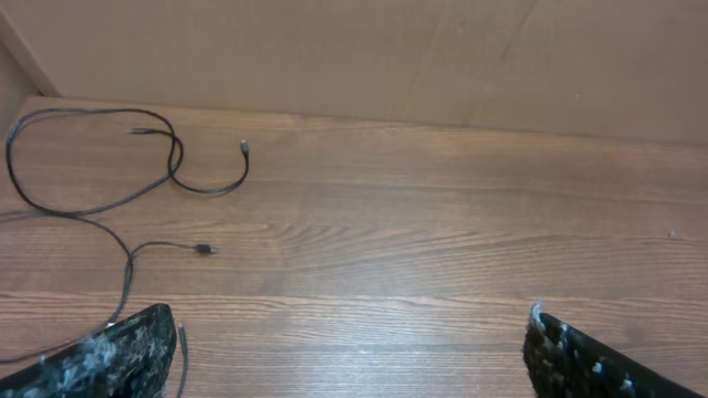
Q: Tell me: pixel (632, 167) or pixel (487, 311), which is nearer the camera?
A: pixel (487, 311)
Q: Not the pixel distance, the real one: how far is pixel (632, 167) from pixel (134, 108), in cm?
A: 105.9
Q: depth check: pixel (375, 241) beyond pixel (184, 290)?
A: yes
